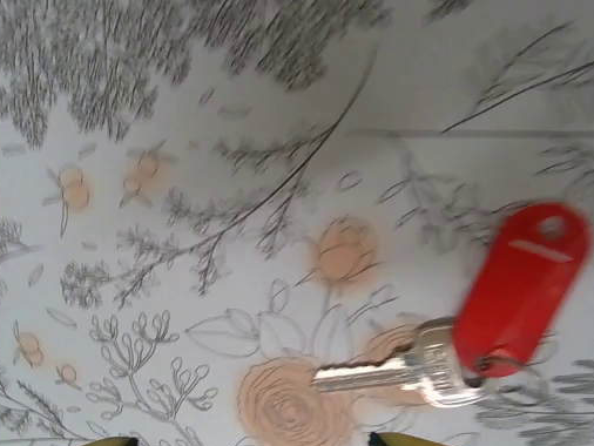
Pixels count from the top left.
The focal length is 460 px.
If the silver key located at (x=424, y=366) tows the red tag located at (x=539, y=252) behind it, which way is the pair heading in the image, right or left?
Left
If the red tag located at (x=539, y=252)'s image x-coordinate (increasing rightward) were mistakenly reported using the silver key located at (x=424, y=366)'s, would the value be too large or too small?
Too small
